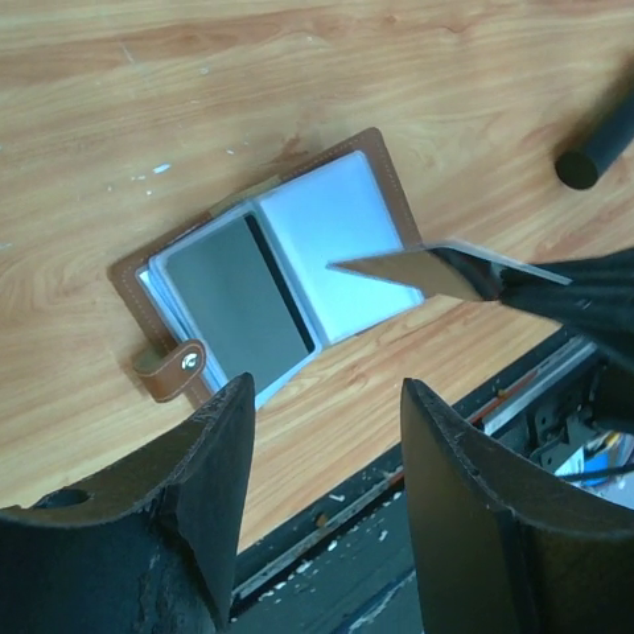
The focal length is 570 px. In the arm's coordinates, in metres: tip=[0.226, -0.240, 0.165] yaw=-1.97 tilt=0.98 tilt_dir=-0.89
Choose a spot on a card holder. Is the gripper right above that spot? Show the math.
Card holder: at (168, 363)
Going straight down, the gripper lands at: (140, 339)
Offset right in the image ~ 0.007 m
Offset up in the image ~ -0.010 m
Image right, in the arm's axes = (cos(yaw), sin(yaw)) = (cos(-1.97), sin(-1.97)) = (-0.389, -0.921)
Image up, in the arm's axes = (-sin(yaw), cos(yaw)) = (0.921, -0.389)
Move = offset right * image right + offset up * image up = 0.007 * (-0.389, -0.921) + (-0.010) * (0.921, -0.389) = (-0.012, -0.003) m
New position = tip + move = (0.226, -0.240) + (-0.012, -0.003) = (0.214, -0.243) m
Distance to move = sqrt((-0.012)**2 + (-0.003)**2) = 0.012 m
Lined up (within 0.02 m)? 0.012 < 0.02, so yes
